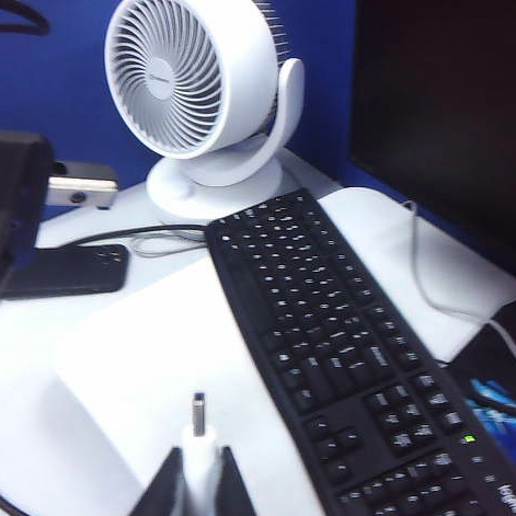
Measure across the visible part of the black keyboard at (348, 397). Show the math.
Real span ≈ 14.3 cm
Opposite edges: (294, 437), (422, 344)
Span in pixels = √((422 − 294)² + (437 − 344)²) = 158 px
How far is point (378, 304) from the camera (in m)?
0.497
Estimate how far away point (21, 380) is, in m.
0.557
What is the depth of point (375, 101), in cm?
45.2
